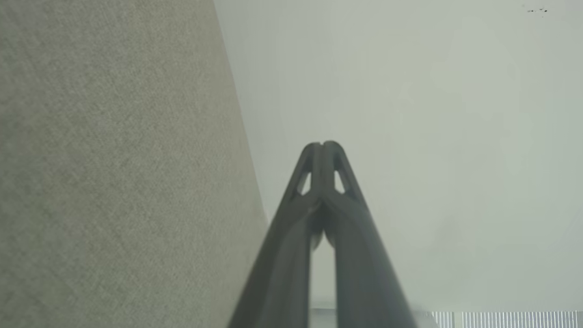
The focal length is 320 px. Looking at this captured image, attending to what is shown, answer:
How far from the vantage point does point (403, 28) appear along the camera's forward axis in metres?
0.484

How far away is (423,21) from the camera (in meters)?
0.471

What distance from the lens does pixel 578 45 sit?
0.443 metres

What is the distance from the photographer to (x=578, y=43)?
0.442m

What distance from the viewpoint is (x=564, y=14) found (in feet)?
1.393
